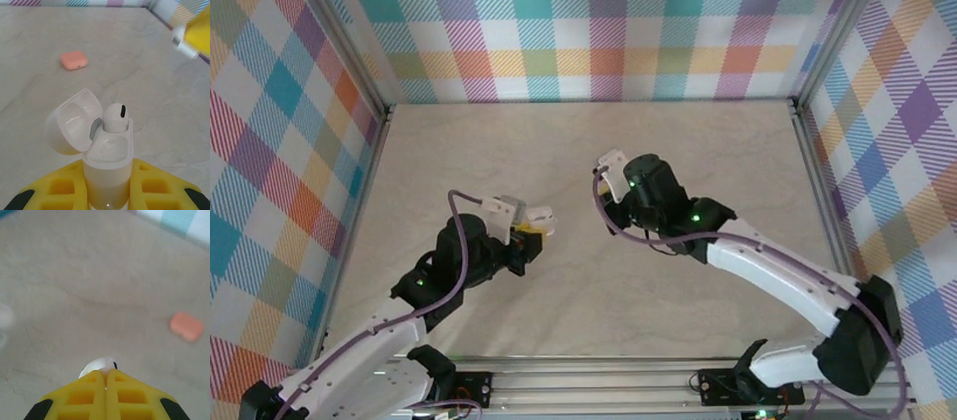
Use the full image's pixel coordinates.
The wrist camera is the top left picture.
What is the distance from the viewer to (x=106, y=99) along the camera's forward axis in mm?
376

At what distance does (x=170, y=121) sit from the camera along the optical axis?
1.292 ft

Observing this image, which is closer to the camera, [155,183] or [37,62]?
[155,183]

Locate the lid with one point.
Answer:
(71, 121)

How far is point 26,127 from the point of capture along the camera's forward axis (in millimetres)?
286

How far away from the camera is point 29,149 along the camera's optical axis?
267mm

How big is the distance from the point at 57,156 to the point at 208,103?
43.2cm

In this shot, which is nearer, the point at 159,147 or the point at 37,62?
the point at 159,147

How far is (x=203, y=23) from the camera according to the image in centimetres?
13.4

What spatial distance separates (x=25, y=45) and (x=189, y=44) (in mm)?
371

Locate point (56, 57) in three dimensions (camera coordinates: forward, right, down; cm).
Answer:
(40.7, -11.4, -11.3)

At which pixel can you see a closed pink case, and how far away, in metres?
(74, 60), 0.391 metres

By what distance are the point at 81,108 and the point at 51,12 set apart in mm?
532

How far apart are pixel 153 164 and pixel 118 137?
26.5 cm

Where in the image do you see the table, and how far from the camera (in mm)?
[18, 92], 320 mm

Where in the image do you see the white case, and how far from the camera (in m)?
(107, 168), 0.061 m

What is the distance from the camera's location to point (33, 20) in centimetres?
46.5

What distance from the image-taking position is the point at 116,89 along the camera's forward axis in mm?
403

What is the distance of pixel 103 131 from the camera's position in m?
0.09

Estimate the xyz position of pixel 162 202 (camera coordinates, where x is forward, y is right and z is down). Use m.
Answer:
(0.055, 0.019, 0.031)

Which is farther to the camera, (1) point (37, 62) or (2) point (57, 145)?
(1) point (37, 62)
